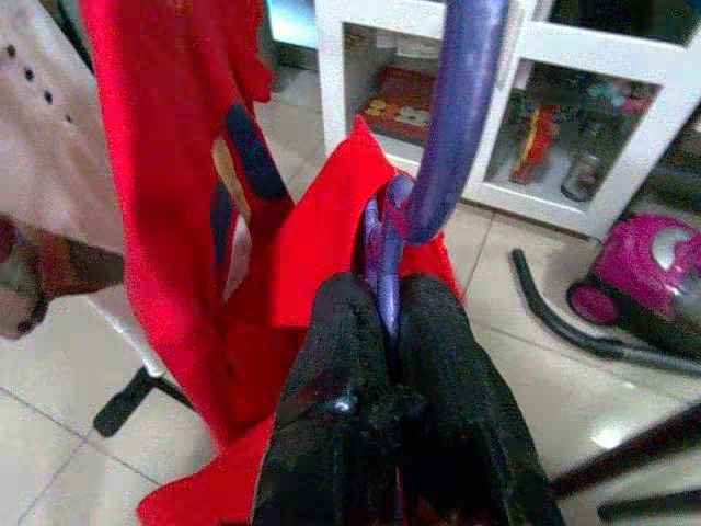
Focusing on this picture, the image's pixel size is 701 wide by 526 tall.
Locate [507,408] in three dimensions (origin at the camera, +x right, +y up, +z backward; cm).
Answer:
(2.2, -2.1, -6.3)

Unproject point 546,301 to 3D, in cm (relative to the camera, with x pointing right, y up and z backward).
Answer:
(44.6, -9.8, -101.2)

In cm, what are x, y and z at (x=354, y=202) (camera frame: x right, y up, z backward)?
(0.1, 1.4, -11.4)

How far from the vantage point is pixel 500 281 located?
104.7 cm

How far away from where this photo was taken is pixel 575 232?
44.42 inches

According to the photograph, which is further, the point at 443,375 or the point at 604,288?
the point at 604,288

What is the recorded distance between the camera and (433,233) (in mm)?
61

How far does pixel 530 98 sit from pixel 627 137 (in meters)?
0.20

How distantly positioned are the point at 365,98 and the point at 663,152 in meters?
0.66

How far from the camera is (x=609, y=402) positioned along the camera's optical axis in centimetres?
87.9

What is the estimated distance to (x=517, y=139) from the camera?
3.390 ft

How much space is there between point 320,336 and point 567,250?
1.17 meters

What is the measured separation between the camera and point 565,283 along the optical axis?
1043 millimetres

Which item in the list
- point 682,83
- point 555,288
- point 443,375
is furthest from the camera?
point 555,288

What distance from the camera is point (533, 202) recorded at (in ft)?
3.47

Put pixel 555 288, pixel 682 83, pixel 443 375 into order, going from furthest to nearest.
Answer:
pixel 555 288 > pixel 682 83 > pixel 443 375

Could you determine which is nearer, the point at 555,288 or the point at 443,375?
the point at 443,375

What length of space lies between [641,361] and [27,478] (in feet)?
3.85

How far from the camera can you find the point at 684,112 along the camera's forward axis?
774 mm

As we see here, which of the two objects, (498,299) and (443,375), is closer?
(443,375)

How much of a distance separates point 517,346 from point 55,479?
3.001 feet

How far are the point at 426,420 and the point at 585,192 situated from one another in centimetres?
110.5

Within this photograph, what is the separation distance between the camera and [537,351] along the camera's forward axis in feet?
3.09
